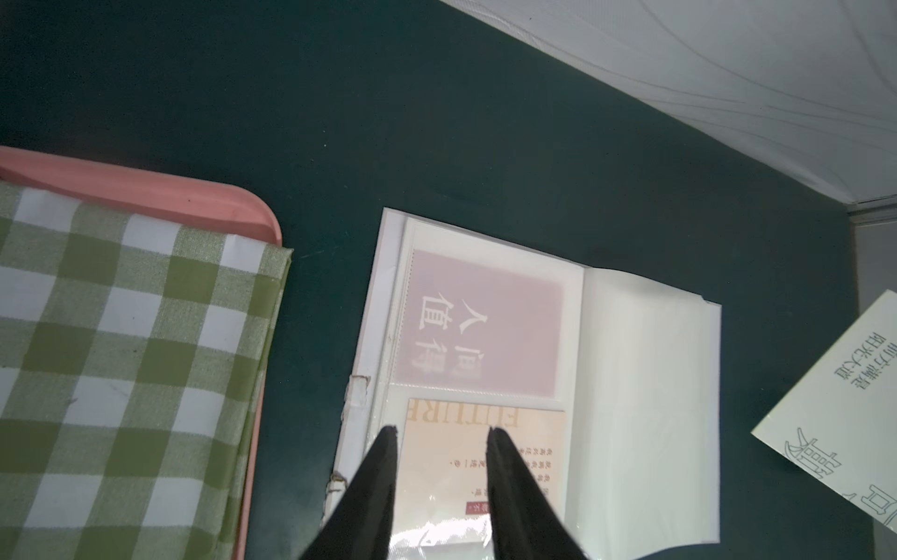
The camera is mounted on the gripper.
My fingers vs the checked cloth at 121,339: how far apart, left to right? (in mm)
177 mm left.
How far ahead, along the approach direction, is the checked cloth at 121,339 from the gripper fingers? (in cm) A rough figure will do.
7 cm.
